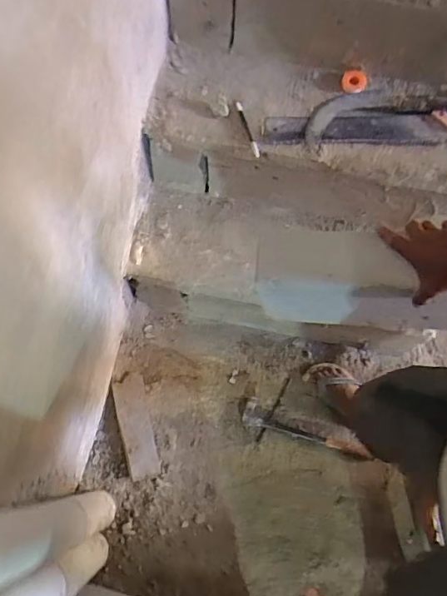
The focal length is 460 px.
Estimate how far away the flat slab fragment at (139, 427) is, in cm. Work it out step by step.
Edge pixels: (125, 374), (147, 478)
Physical size across the line of sight ~ 28.1 cm
Size in pixels = sqrt((147 - 125)**2 + (478 - 374)**2) = 106 px
Depth = focal length * physical size / size in pixels = 460 * 28.1 / 106 = 121.9 cm
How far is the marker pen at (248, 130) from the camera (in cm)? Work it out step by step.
Edge pixels: (237, 101), (259, 158)
Physical size across the line of sight ~ 13.6 cm
Size in pixels = sqrt((259 - 237)**2 + (158 - 101)**2) = 61 px
Depth = focal length * physical size / size in pixels = 460 * 13.6 / 61 = 102.6 cm
